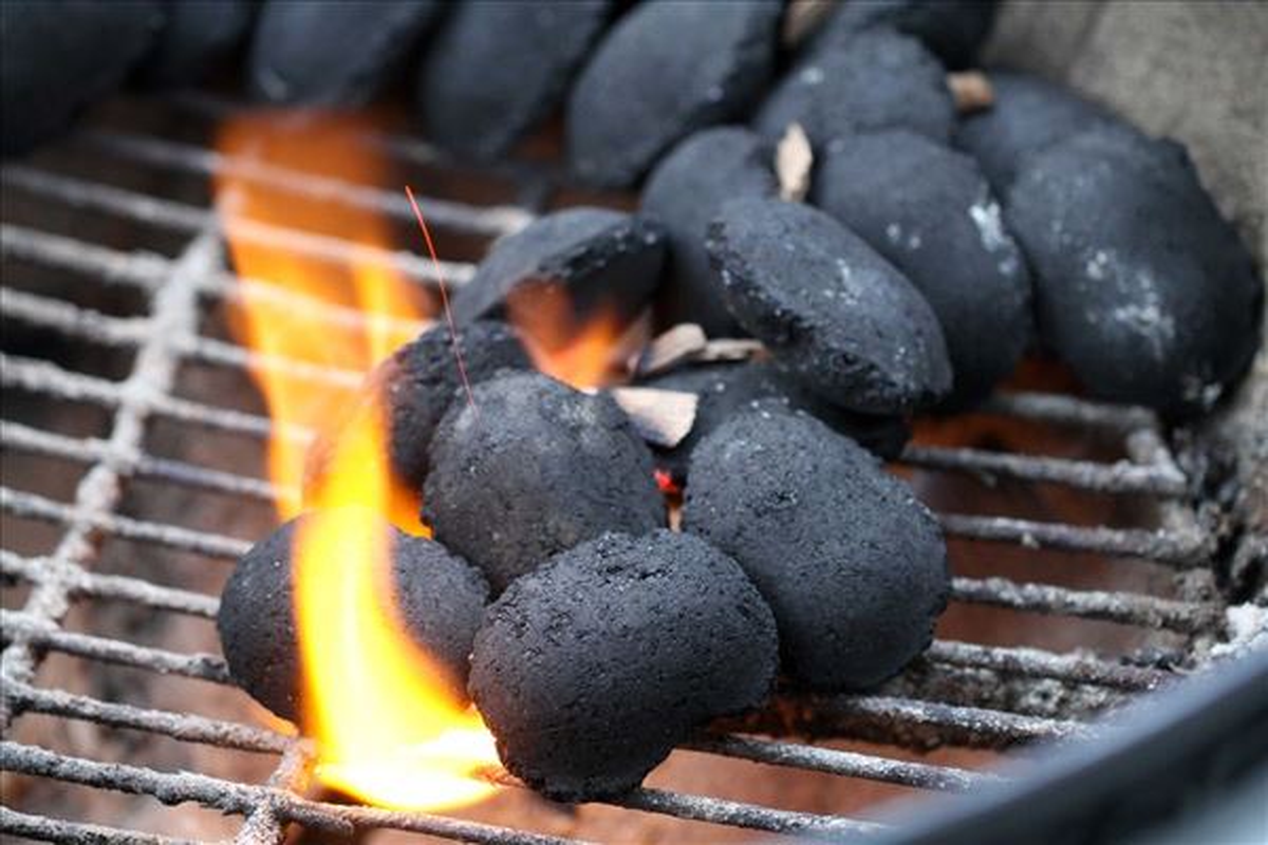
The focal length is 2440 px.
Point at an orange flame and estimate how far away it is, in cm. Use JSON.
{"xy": [343, 546], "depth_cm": 49.5}
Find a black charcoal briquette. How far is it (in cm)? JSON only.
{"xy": [618, 660], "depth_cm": 46.7}
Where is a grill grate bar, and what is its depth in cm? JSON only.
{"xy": [307, 184], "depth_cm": 63.0}
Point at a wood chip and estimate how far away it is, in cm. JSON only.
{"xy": [690, 351], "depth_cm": 55.3}
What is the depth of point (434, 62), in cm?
63.8
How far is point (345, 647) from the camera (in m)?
0.485
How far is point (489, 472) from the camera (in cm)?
49.9
